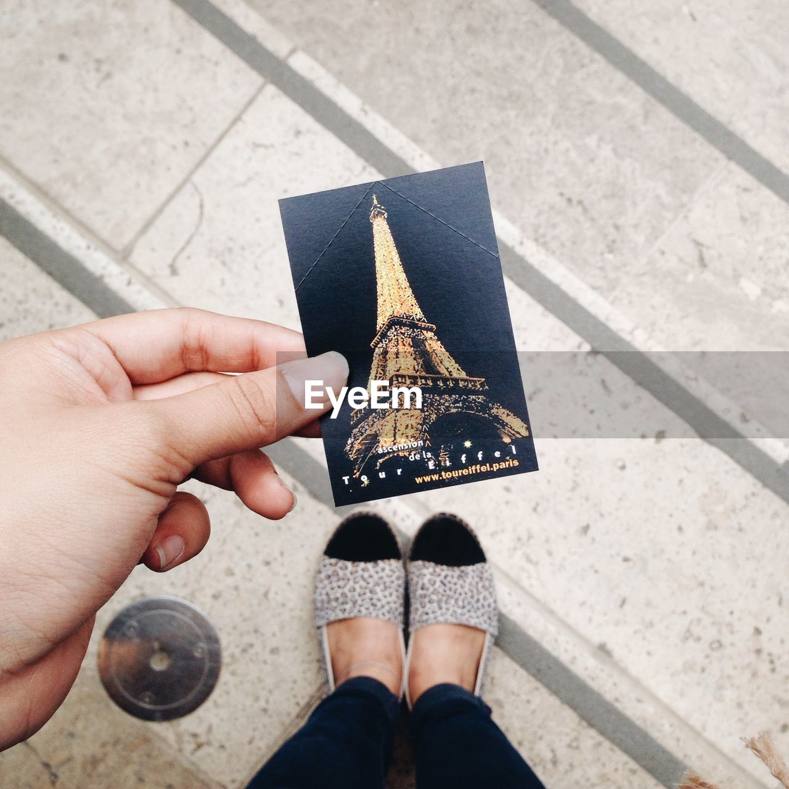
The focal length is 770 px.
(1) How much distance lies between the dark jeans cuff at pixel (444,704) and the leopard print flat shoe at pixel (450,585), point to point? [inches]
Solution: 4.5 inches.
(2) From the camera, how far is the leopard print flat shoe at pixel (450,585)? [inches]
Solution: 30.6 inches.
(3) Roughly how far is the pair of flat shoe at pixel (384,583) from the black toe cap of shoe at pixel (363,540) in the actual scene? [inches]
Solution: 2.0 inches.
